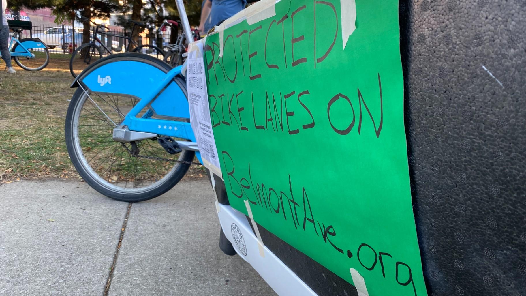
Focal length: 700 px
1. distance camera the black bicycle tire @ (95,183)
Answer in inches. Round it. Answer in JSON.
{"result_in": 133}
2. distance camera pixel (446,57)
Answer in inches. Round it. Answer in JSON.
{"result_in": 69}
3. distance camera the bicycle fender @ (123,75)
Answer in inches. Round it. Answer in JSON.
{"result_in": 130}
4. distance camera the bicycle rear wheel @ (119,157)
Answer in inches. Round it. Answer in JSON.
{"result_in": 153}
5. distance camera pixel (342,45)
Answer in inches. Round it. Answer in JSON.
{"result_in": 73}
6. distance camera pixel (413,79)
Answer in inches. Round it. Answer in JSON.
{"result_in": 70}
